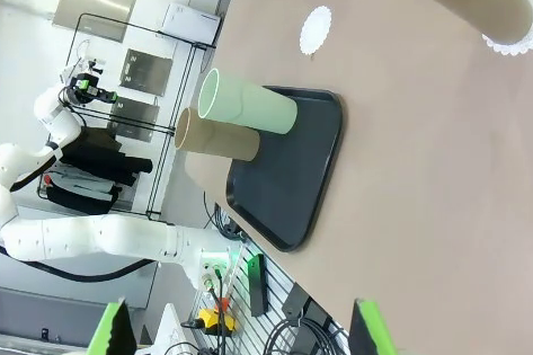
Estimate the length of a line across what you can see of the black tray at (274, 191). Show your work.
Physical size: about 26.4 cm
Edges: (260, 232), (306, 89)
Size in pixels = sqrt((306 - 260)^2 + (232 - 89)^2) = 150 px
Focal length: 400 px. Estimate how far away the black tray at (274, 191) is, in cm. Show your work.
Distance from the camera = focal length * physical size / size in pixels = 400 * 26.4 / 150 = 70.4 cm
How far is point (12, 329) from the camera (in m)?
4.808
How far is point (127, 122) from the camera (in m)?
4.462
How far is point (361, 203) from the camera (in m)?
0.507
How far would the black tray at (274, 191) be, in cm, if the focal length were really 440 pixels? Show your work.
Distance from the camera = focal length * physical size / size in pixels = 440 * 26.4 / 150 = 77.4 cm
